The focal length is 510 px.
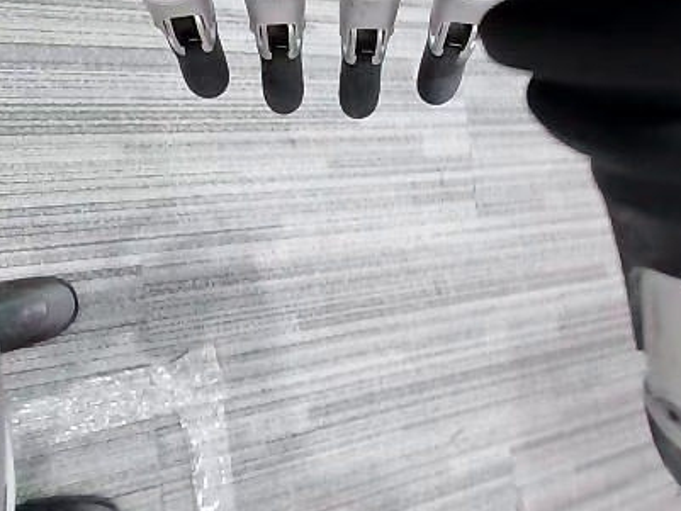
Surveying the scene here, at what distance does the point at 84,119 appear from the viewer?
0.542 meters

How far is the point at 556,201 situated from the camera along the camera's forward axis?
2.574 feet

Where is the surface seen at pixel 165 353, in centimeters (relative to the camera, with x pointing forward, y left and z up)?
(56.5, 18.8, -10.5)

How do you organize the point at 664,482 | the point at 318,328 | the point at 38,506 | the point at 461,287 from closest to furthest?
1. the point at 38,506
2. the point at 318,328
3. the point at 461,287
4. the point at 664,482

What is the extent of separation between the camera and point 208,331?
0.582 meters

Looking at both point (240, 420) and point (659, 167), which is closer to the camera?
point (659, 167)

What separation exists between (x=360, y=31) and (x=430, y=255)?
0.566 m

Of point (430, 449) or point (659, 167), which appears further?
point (430, 449)

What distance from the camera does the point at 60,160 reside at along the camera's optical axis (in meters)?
0.533

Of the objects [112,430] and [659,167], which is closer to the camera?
[659,167]

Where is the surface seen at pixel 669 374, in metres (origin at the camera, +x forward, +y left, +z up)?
(0.102, -0.064, -0.023)

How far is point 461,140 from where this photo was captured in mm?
724

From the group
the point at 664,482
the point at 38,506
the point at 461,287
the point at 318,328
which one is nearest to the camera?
the point at 38,506

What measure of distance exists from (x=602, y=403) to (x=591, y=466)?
9.0cm

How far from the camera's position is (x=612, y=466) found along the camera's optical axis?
782mm

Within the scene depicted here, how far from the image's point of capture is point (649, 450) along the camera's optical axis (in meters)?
0.812

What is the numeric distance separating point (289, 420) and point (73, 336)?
0.250m

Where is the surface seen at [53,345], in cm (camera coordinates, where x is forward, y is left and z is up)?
(52.7, 28.7, -8.9)

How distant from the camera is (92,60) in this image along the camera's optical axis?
54.6 centimetres

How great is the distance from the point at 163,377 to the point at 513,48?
0.555 metres

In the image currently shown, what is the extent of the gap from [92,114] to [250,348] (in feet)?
1.008

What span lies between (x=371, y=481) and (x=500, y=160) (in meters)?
0.468

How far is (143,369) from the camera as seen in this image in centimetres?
55.6
